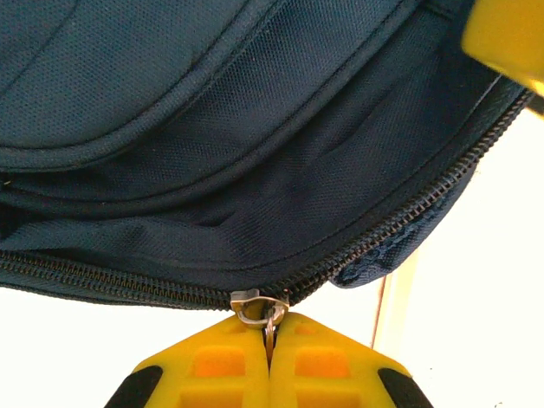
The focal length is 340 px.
| pixel (516, 300) z-depth (centimeters) | 22.7 |
| pixel (154, 68) depth (centimeters) | 7.7 |
| pixel (107, 207) z-depth (centimeters) | 9.2 |
| pixel (39, 213) range from camera (centimeters) | 8.9 |
| measured distance pixel (145, 70) to pixel (39, 213) (centimeters) | 4.8 |
| closer: pixel (145, 70) or pixel (362, 121) | pixel (145, 70) |
| pixel (294, 160) depth from viewpoint (centimeters) | 10.1 |
